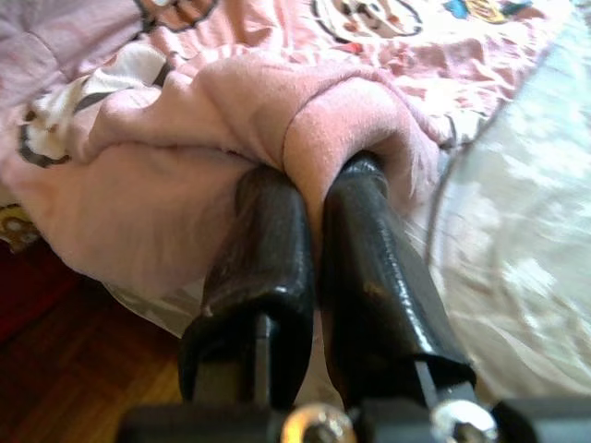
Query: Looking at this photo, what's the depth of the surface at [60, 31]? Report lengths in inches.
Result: Roughly 15 inches.
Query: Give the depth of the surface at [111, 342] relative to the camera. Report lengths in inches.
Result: Roughly 32 inches.
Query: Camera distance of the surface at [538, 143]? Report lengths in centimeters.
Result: Roughly 43 centimeters.
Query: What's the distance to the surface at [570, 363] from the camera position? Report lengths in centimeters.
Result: Roughly 31 centimeters.
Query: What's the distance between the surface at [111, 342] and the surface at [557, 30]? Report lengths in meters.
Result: Roughly 1.02 meters.
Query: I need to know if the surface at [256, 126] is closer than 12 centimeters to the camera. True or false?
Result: True.
